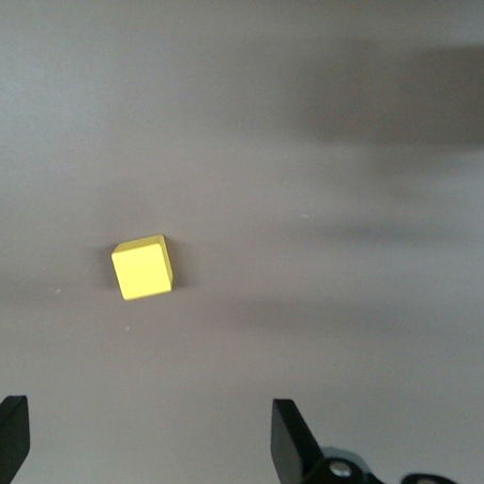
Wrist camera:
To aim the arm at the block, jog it 28 mm to the left and 30 mm up.
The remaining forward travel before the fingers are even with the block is 250 mm.
